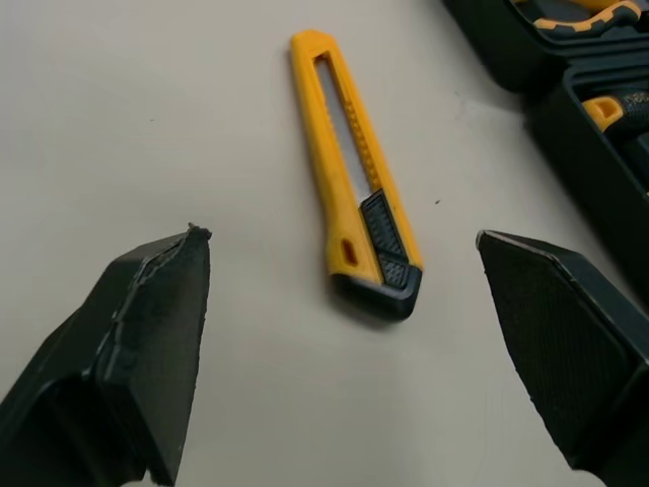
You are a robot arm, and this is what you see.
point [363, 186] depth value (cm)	15
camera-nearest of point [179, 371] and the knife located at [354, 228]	point [179, 371]
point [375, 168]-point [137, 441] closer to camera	point [137, 441]
